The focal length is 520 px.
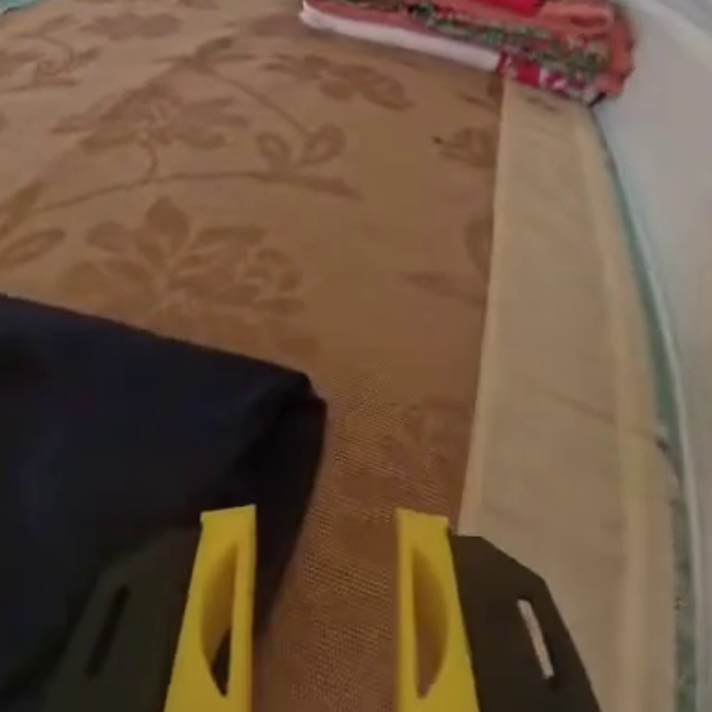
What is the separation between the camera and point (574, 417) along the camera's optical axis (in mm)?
377

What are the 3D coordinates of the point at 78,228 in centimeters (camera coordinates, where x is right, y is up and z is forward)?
(-24.1, 12.8, 43.3)

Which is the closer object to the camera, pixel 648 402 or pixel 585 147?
pixel 648 402

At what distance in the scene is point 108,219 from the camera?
1.461 ft

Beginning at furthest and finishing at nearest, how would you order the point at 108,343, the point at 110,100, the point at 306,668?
the point at 110,100
the point at 108,343
the point at 306,668

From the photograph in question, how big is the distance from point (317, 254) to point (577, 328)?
232 millimetres

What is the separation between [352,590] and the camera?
0.854 ft

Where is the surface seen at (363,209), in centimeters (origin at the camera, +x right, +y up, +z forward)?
(0.8, 14.1, 50.4)

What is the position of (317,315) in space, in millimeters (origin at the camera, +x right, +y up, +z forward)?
(-29, 31, 397)

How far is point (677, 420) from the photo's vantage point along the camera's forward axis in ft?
1.324

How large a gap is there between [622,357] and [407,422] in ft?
0.745

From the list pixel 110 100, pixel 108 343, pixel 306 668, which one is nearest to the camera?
pixel 306 668

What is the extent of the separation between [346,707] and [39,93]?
0.824m

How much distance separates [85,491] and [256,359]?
0.433 feet

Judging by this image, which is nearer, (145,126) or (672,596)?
(672,596)

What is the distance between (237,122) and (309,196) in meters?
0.178

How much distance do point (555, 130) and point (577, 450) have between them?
0.611m

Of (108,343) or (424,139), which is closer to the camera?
(108,343)

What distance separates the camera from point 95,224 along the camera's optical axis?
43.9 cm

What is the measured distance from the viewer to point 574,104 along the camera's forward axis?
899mm

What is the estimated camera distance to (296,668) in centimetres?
22.6

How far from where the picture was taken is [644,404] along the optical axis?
16.01 inches

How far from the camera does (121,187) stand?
1.572 ft
